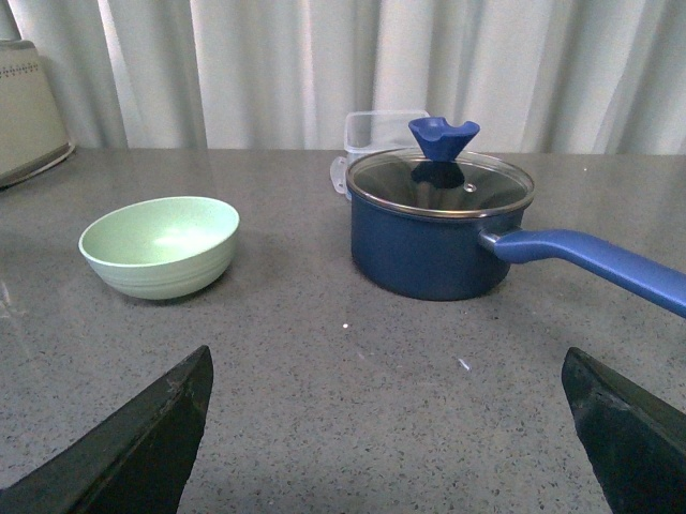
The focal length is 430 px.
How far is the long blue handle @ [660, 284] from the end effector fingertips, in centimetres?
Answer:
21.6cm
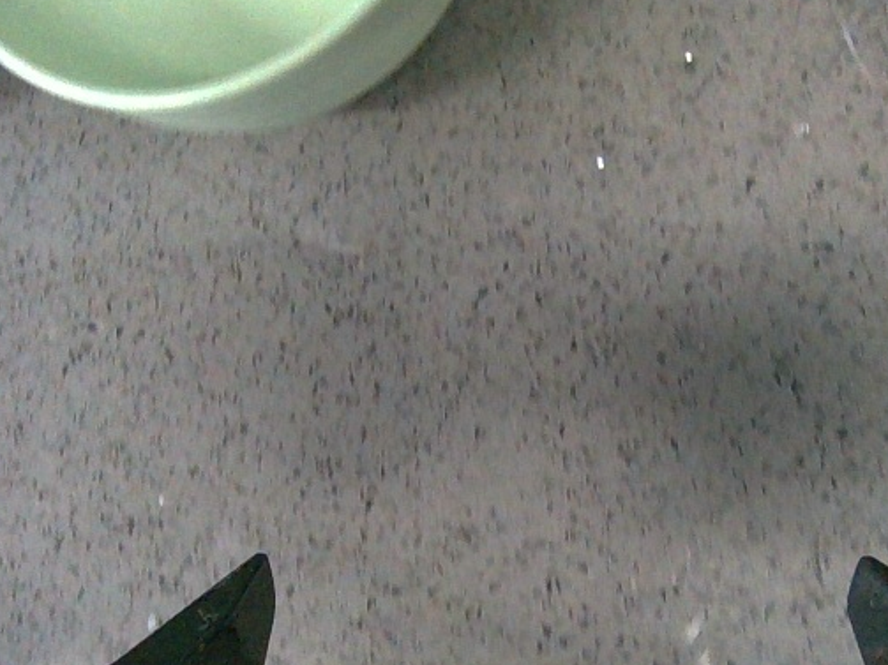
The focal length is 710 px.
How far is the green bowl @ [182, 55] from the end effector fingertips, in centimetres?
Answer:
17.9cm
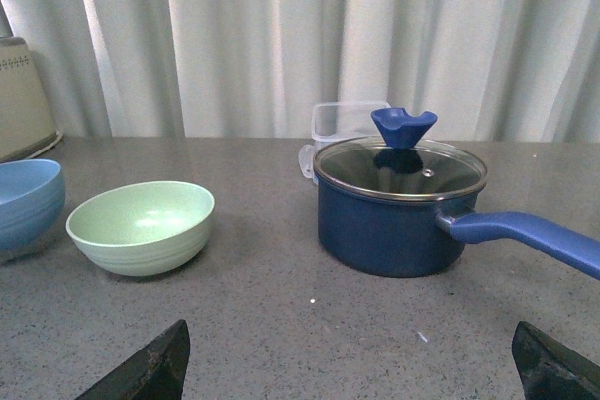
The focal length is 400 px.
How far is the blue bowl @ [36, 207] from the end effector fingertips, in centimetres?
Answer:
38.3cm
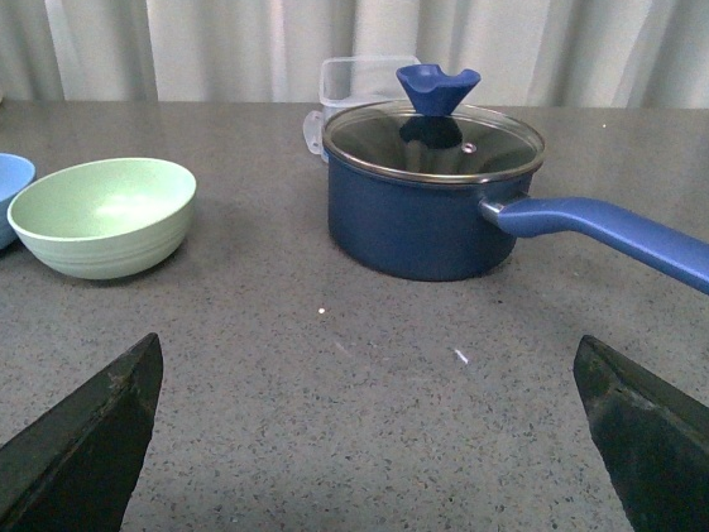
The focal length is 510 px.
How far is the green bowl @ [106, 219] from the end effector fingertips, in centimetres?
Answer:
38.8cm
